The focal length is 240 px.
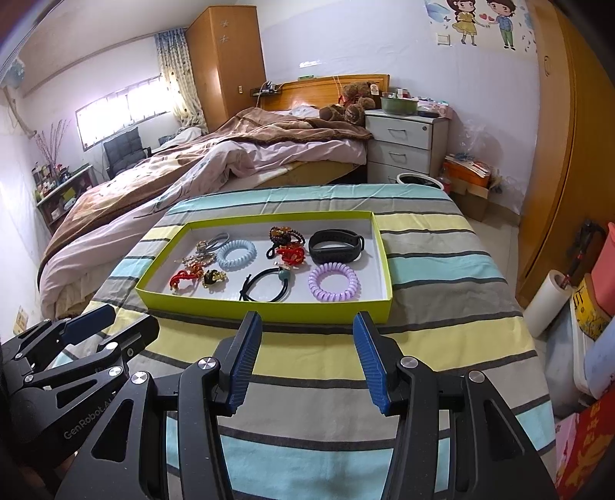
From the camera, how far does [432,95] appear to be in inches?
43.74

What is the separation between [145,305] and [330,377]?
0.754 feet

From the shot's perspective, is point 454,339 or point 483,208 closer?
point 454,339

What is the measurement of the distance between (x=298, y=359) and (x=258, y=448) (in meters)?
0.084

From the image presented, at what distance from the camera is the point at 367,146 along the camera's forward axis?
1.221m

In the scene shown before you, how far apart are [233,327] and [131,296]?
0.176 metres

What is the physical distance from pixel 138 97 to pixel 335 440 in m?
3.289

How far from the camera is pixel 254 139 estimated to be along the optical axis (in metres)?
0.958

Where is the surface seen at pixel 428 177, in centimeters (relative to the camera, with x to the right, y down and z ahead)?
(63.5, -41.9, 106.2)

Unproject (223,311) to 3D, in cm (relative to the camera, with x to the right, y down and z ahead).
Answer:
(-7.9, 5.1, 21.4)

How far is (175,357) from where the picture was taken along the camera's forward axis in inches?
7.55

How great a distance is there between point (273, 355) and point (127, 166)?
2720mm

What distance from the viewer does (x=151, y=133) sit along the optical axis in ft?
6.840

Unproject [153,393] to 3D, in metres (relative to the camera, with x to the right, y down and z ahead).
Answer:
(-0.054, 0.048, 0.061)

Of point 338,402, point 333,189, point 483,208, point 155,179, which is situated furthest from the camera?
point 483,208

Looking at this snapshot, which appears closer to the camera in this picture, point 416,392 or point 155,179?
point 416,392

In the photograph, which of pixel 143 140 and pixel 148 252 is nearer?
pixel 148 252

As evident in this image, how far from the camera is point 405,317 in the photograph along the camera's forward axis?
0.205 m

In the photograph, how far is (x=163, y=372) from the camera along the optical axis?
17.9 centimetres

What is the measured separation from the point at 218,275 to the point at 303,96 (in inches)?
82.32

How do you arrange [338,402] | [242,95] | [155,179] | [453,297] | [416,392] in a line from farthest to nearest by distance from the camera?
[242,95] > [155,179] > [453,297] > [338,402] > [416,392]

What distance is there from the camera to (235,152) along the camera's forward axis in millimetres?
802

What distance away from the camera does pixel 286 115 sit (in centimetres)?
163.9
